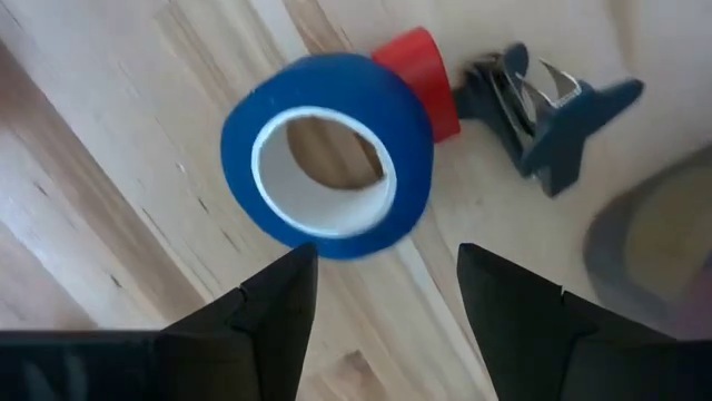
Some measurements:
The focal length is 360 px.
To bring the jaws onto the dark blue staple remover vertically in the wrist view, the gripper should travel 5 centimeters up.
With respect to the gripper tips, the lateral displacement of the blue tape roll is 2 centimeters left.
Aligning the claw with the small red stapler in the gripper's own frame takes 1 centimeter right and 5 centimeters up.
The fingertips would come level with the blue tape roll after a forward move of 4 centimeters.
In the photo, the dark blue staple remover is found to the right of the gripper.
